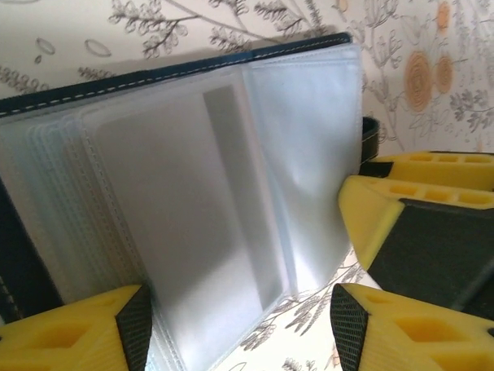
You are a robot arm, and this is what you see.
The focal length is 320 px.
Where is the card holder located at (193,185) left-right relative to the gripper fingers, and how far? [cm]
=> Left by 1.5 centimeters
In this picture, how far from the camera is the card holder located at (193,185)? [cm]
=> 9.9 centimeters
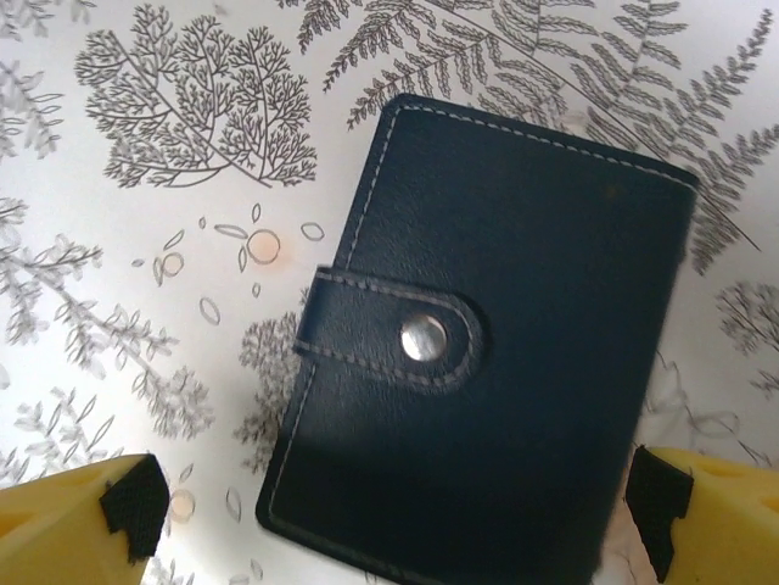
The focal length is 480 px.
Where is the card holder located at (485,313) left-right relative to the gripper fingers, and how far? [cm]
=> Right by 1.9 centimeters
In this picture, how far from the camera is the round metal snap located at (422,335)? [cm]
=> 10.3 centimeters
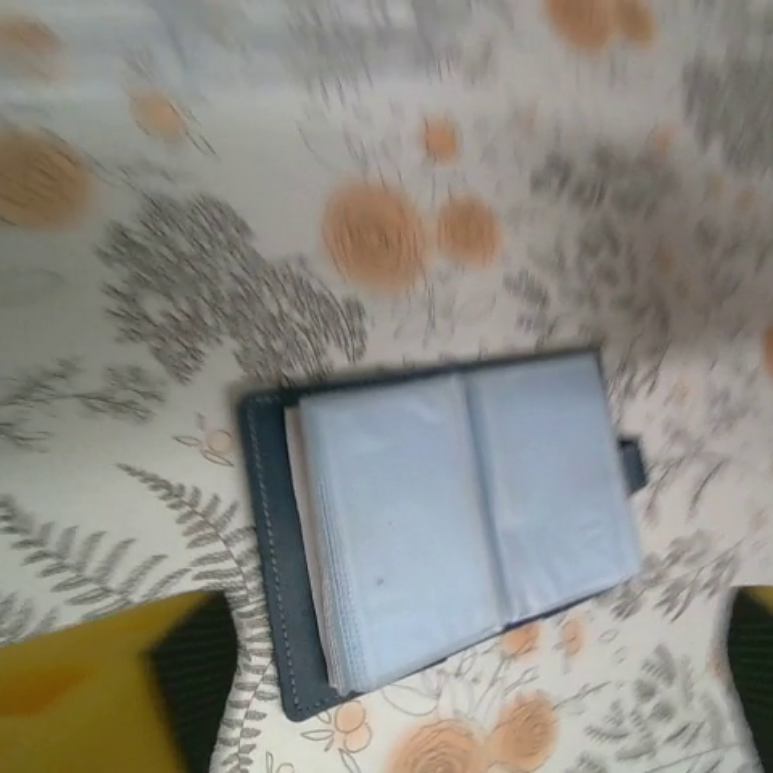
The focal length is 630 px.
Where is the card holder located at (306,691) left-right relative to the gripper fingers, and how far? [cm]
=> Left by 5.2 centimeters
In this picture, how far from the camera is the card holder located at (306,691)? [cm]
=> 19.5 centimeters
